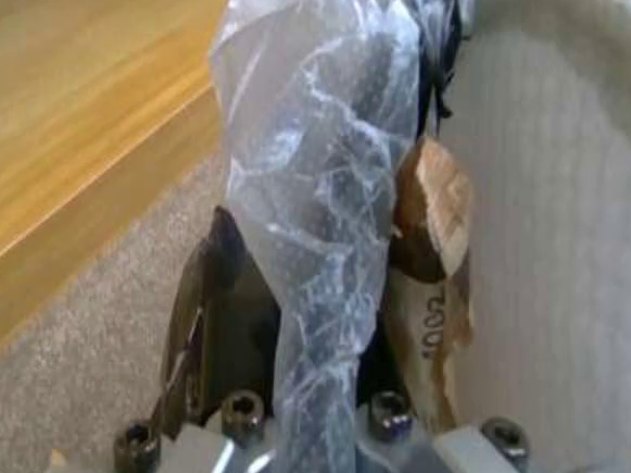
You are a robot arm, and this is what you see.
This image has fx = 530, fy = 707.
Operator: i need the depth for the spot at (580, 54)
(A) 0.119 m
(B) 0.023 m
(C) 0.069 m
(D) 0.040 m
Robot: (A)
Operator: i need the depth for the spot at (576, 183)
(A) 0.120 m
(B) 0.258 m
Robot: (A)
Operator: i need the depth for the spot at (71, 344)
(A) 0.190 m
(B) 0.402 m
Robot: (B)
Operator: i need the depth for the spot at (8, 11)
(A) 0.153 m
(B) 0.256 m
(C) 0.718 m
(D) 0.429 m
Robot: (D)
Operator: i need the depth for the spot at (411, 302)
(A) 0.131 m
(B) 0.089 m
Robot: (A)
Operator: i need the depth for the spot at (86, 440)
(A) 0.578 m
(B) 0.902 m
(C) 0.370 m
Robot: (C)
